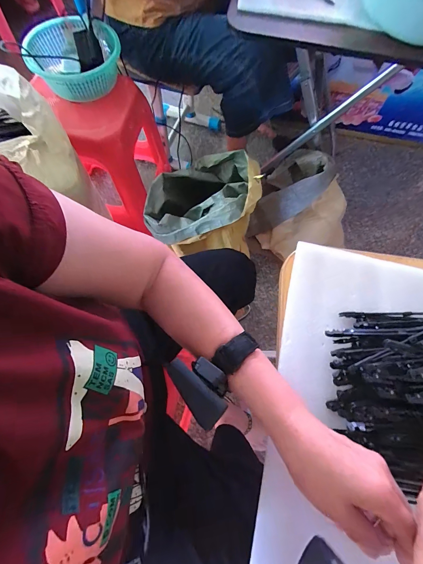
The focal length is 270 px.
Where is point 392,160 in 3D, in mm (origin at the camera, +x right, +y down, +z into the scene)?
(895, -599, 1356)

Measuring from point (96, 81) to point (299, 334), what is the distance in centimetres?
84.2

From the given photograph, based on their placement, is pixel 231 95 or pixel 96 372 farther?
pixel 231 95

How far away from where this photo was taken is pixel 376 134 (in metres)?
1.373

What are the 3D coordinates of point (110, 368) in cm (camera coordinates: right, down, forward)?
(-8.1, 6.9, 21.9)

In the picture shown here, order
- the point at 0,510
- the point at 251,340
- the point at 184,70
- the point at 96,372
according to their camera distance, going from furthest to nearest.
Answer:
1. the point at 184,70
2. the point at 251,340
3. the point at 96,372
4. the point at 0,510

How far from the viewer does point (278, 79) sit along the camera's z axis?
0.793 meters

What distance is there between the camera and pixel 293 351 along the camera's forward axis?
0.333 meters

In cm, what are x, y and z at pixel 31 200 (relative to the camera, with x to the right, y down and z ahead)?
(-12.5, -5.7, 19.1)

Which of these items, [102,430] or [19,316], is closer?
[19,316]

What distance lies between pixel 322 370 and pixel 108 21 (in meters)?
1.070

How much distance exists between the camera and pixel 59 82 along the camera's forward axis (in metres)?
0.730

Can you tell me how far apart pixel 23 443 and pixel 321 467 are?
0.217 metres

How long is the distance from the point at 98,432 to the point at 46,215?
166mm

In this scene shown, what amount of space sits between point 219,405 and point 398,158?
1.606m

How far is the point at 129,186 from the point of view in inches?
35.81

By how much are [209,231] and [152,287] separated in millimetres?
391

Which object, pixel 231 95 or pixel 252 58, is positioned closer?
pixel 252 58

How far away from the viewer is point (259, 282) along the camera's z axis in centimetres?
113.6

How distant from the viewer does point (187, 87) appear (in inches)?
35.50

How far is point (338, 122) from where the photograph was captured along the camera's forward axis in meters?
1.335

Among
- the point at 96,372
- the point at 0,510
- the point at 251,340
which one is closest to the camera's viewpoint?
the point at 0,510

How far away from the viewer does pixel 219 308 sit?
0.300 metres
